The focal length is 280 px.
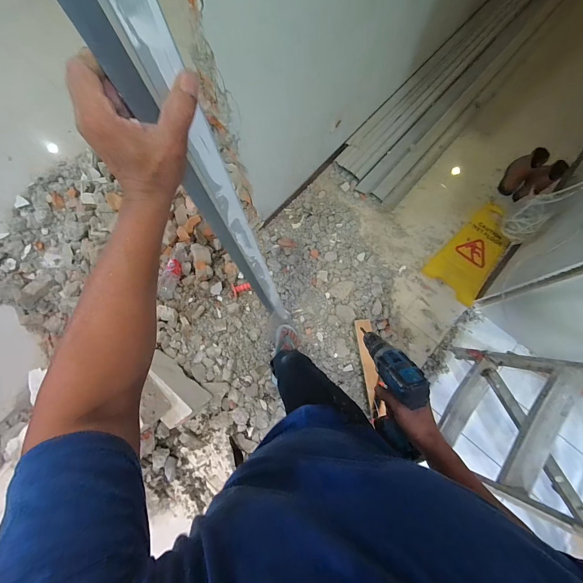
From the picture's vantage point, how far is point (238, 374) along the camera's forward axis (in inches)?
53.46

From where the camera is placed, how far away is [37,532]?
182 mm

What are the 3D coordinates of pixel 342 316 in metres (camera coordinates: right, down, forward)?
(0.258, 0.130, 1.449)

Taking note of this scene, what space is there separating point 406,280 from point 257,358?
2.953 feet

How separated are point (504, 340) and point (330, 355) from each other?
3.116ft

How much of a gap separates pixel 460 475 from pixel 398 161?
1724 millimetres

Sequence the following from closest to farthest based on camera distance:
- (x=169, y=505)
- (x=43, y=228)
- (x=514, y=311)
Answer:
(x=169, y=505) < (x=514, y=311) < (x=43, y=228)

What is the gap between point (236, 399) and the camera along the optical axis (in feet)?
4.37

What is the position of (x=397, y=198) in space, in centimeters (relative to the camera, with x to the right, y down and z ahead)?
(63.1, -55.4, 171.6)

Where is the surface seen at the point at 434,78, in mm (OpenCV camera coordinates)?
(924, -1371, 1867)

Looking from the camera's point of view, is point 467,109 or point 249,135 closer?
point 249,135

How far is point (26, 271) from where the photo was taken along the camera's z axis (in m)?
1.50

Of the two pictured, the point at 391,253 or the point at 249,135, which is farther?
the point at 391,253

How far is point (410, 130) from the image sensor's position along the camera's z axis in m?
1.76

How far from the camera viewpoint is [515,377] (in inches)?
54.79

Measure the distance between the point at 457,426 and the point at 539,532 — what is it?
0.48 metres

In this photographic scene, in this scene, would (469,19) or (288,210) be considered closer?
(288,210)

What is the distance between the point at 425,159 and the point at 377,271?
82.5 cm

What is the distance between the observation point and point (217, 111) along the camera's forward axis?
83.8 cm

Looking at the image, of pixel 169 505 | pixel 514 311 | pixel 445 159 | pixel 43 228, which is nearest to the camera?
pixel 169 505

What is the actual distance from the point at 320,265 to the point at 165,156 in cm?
128.5

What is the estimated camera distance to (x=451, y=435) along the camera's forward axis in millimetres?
1177

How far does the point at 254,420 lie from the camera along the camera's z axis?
1.33 meters
